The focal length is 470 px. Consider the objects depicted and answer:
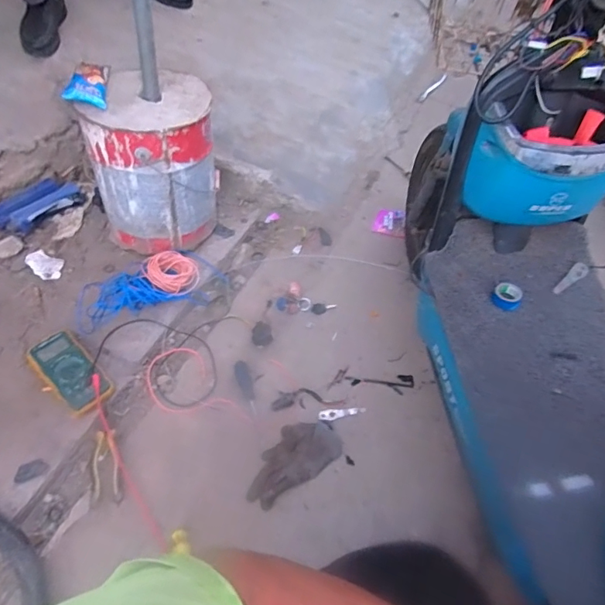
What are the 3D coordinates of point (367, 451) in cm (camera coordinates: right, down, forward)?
(13.1, 29.9, 94.1)

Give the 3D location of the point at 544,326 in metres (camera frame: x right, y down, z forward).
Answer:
(0.367, 0.036, 0.711)

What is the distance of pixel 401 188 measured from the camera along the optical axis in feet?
4.834

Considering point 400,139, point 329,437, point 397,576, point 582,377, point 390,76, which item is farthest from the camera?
point 390,76

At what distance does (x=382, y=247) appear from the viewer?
1306 mm

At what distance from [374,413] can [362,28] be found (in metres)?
1.680

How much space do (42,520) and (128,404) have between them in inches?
10.12

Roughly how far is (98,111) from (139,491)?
0.763 m

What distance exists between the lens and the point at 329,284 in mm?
1193

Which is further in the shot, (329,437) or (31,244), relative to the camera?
(31,244)

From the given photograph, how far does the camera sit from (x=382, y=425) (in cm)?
96.8

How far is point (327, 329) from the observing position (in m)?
1.097

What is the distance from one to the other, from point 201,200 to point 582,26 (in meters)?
0.830

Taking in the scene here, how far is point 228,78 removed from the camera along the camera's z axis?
5.116ft

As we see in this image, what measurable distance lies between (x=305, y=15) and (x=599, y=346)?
177.5cm

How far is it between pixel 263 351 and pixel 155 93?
0.614m

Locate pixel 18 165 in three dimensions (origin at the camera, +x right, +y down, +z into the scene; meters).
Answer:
(-0.789, -0.380, 1.305)

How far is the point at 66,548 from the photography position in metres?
0.809

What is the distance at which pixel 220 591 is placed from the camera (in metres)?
0.307

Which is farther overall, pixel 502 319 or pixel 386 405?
pixel 386 405

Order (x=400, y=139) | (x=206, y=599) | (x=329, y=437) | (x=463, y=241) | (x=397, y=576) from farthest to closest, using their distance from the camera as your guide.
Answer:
1. (x=400, y=139)
2. (x=329, y=437)
3. (x=463, y=241)
4. (x=397, y=576)
5. (x=206, y=599)

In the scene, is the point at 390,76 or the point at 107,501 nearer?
the point at 107,501

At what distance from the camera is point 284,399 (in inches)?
38.37
